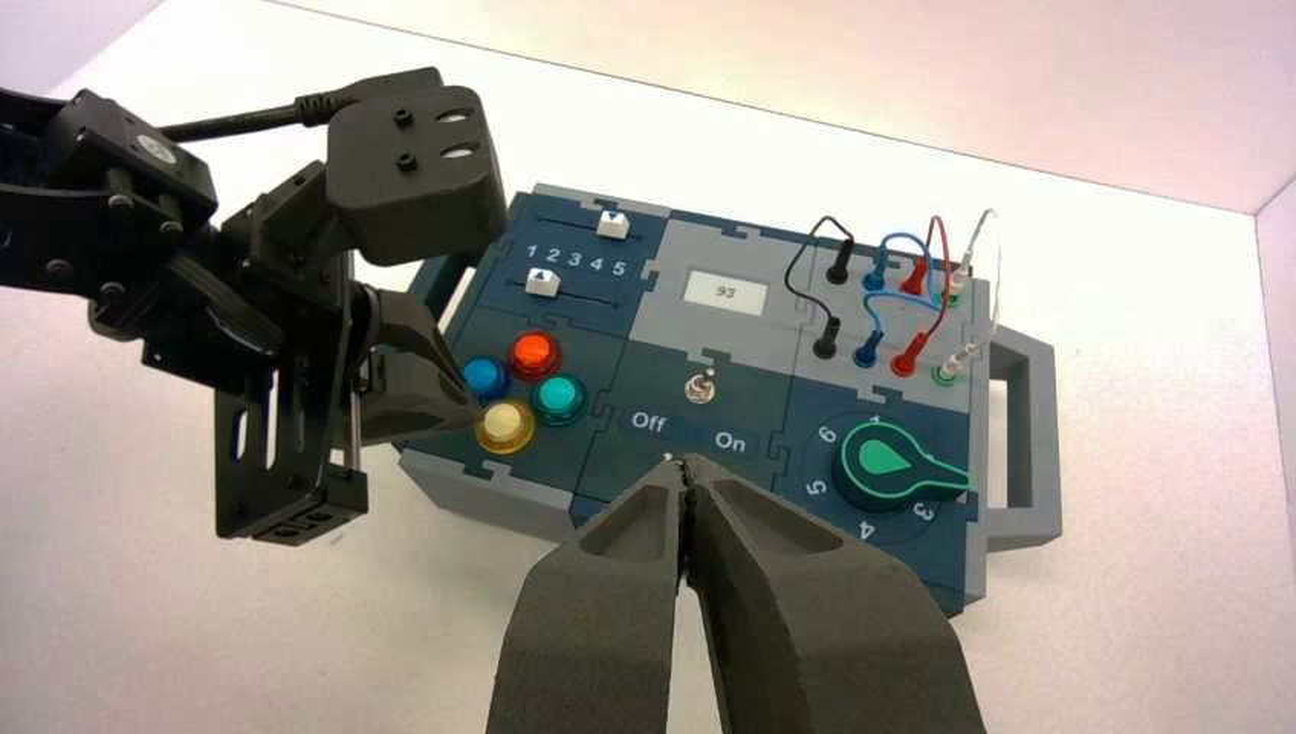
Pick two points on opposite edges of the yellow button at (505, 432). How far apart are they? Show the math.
Physical size: about 2.9 cm
Endpoints: (505, 401), (505, 453)
Size in the image = 453 - 401 = 52 px
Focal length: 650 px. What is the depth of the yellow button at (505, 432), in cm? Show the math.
Depth = focal length * physical size / size in the image = 650 * 2.9 / 52 = 36.2 cm
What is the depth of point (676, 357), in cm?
38.9
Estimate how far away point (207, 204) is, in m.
0.192
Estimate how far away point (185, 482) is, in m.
0.448
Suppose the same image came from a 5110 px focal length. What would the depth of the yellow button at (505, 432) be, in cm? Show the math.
Depth = focal length * physical size / size in the image = 5110 * 2.9 / 52 = 285.0 cm
